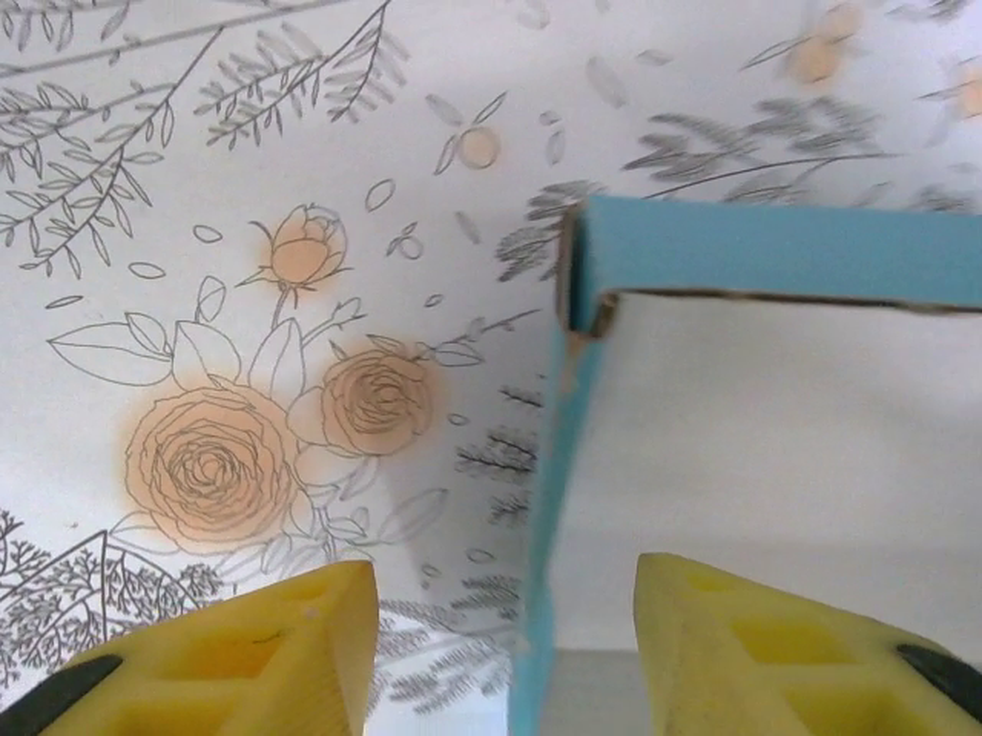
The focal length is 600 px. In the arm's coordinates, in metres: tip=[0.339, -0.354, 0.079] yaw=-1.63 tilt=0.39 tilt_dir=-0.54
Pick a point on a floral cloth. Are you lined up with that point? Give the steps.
Floral cloth: pixel (281, 210)
Where the gripper would land: (461, 481)
Error right in the picture: about -0.040 m
Error up in the picture: about 0.067 m
Picture right, in the arm's axes = (cos(yaw), sin(yaw)) = (cos(-1.63), sin(-1.63)) = (-0.059, -0.998)
Picture up, in the arm's axes = (-sin(yaw), cos(yaw)) = (0.998, -0.059)
Move = error right * picture right + error up * picture up = -0.040 * (-0.059, -0.998) + 0.067 * (0.998, -0.059) = (0.069, 0.036) m
Target = tip + move = (0.339, -0.354) + (0.069, 0.036) = (0.408, -0.318) m
Distance to move = sqrt(0.069^2 + 0.036^2) = 0.078 m
Lined up (within 0.02 m)? 0.078 >= 0.02, so no
